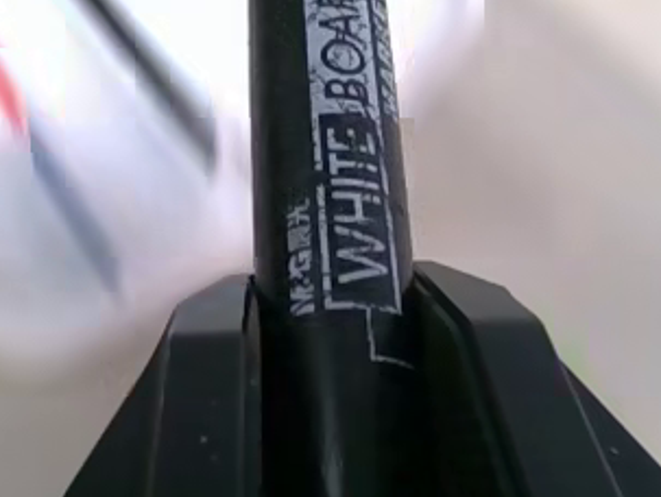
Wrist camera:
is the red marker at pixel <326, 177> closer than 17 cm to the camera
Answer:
Yes.
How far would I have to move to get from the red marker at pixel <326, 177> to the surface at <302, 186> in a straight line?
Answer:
I get 0.3 cm.
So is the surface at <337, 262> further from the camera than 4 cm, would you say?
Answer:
Yes.
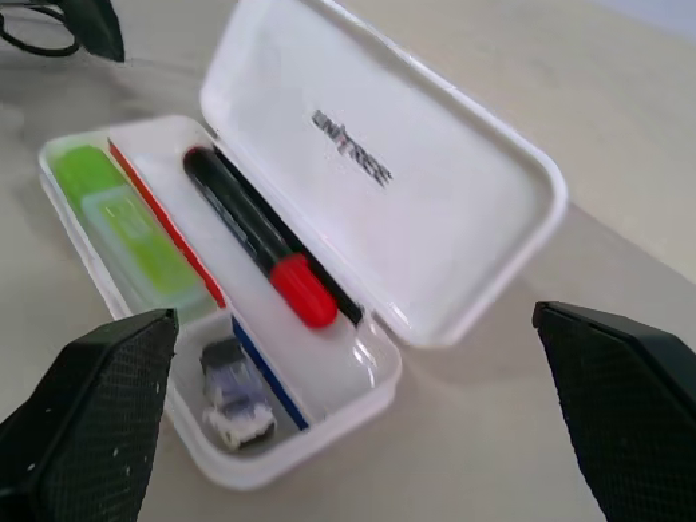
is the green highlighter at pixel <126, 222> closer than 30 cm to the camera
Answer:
Yes.
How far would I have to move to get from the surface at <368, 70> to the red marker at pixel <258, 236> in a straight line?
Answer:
I get 8.6 cm.
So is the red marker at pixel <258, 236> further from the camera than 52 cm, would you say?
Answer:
No.
